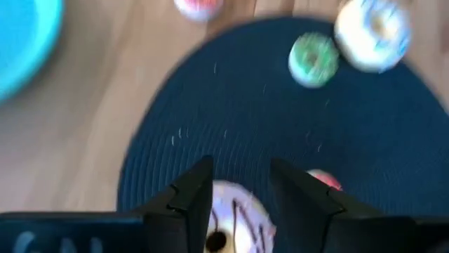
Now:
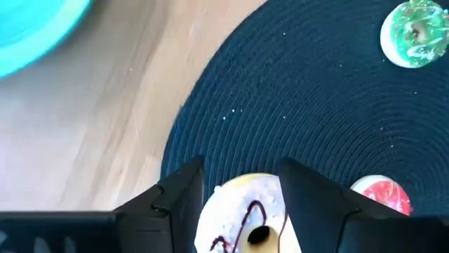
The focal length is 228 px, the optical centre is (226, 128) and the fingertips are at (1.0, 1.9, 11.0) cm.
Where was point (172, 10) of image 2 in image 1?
[120, 57]
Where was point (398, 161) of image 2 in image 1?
[328, 157]
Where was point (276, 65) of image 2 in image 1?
[212, 92]
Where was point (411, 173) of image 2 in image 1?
[340, 166]
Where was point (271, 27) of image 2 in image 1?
[207, 64]
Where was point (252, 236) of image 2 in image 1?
[209, 243]
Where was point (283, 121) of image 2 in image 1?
[224, 139]
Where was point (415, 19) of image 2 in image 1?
[311, 49]
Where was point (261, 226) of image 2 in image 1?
[214, 233]
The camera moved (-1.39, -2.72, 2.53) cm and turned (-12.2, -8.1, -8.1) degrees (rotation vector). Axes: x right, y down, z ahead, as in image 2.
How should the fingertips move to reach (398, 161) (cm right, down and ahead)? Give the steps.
In image 1: (328, 157)
Lens distortion: small
With the camera's turn undone = (328, 157) rotated by (12.2, 8.1, 8.1) degrees = (366, 126)
Parallax in y = 126 - 161 = -35 px
Pixels from centre = 126 - 128 = -2 px
Depth = (focal length * move down - pixels from centre * move ahead) / parallax = (228 * (-2.72) - (-2) * 2.53) / (-35) = (-620.16 - (-5.06)) / (-35) = -615.1 / (-35) = 17.6 cm
Right of the camera ≈ 13.5 cm
Down from the camera ≈ 2.6 cm
From the fingertips = (right, down, depth) - fingertips = (13.5, 2.6, 17.6) - (1.0, 1.9, 11.0) = (12.5, 0.7, 6.6) cm
Between the fingers? no
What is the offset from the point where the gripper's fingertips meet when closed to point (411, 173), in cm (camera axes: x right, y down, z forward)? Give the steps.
In image 1: (340, 166)
Lens distortion: small
With the camera's turn undone = (340, 166) rotated by (12.2, 8.1, 8.1) degrees = (377, 137)
Parallax in y = 137 - 173 = -36 px
Pixels from centre = 137 - 128 = 9 px
Depth = (focal length * move down - pixels from centre * move ahead) / parallax = (228 * (-2.72) - 9 * 2.53) / (-36) = (-620.16 - 22.77) / (-36) = -642.93 / (-36) = 17.9 cm
Right of the camera ≈ 14.8 cm
Down from the camera ≈ 3.6 cm
From the fingertips = (right, down, depth) - fingertips = (14.8, 3.6, 17.9) - (1.0, 1.9, 11.0) = (13.8, 1.7, 6.9) cm
Between the fingers? no
